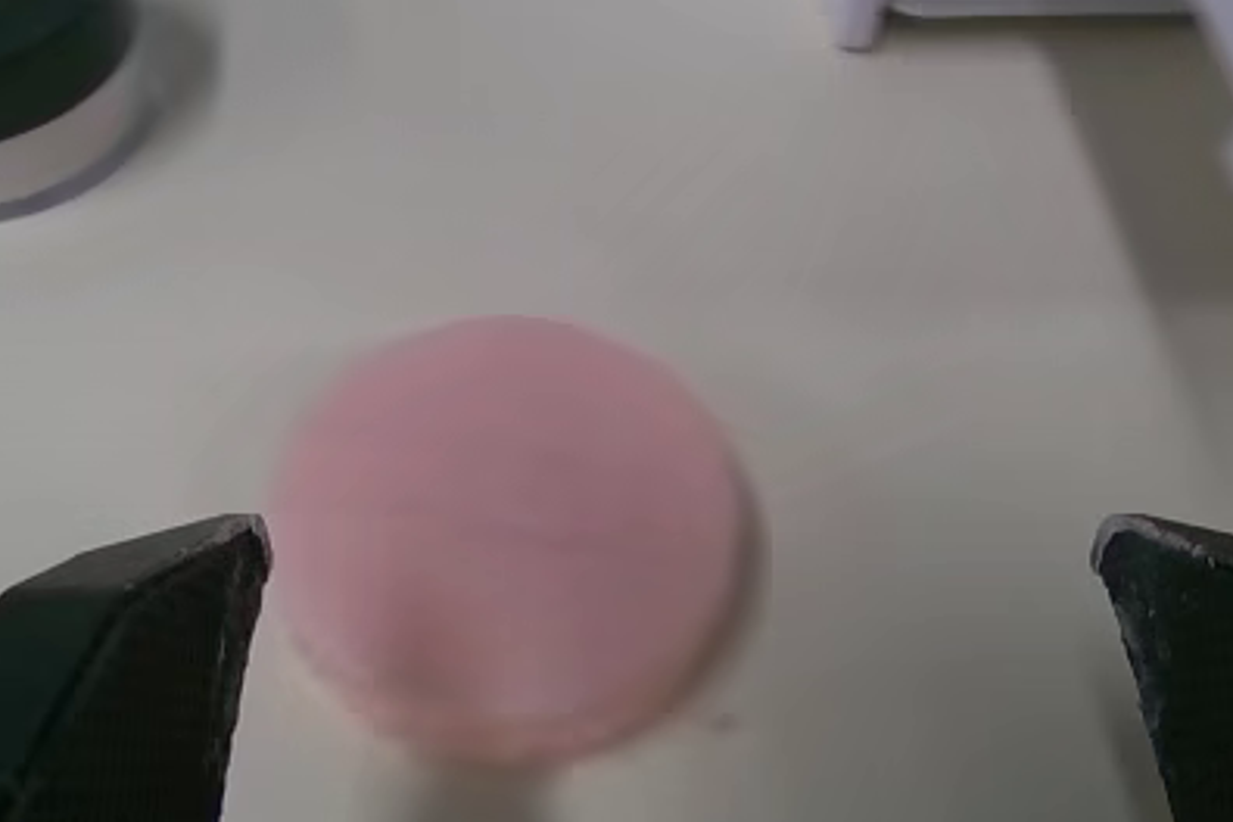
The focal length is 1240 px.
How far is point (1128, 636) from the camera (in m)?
0.10
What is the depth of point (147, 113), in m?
0.19
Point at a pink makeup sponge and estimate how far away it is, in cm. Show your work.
Pixel: (512, 533)
Edges: (510, 319), (510, 764)
Size in pixels = 764 − 319 = 445 px
Physical size ≈ 5.6 cm
Distance from the camera = focal length × physical size ÷ size in pixels = 1240 × 5.6 ÷ 445 = 15.6 cm
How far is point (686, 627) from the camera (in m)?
0.14
